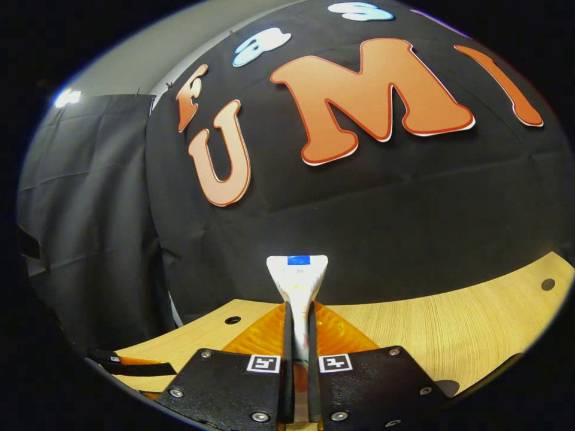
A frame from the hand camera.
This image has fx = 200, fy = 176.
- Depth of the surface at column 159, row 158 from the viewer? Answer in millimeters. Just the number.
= 673
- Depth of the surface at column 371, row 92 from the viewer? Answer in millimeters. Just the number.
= 265
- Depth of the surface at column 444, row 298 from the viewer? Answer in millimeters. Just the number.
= 270
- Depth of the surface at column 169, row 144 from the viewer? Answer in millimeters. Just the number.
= 662
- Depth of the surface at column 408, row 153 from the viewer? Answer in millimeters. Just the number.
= 274
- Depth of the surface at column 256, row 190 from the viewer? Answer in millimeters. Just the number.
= 470
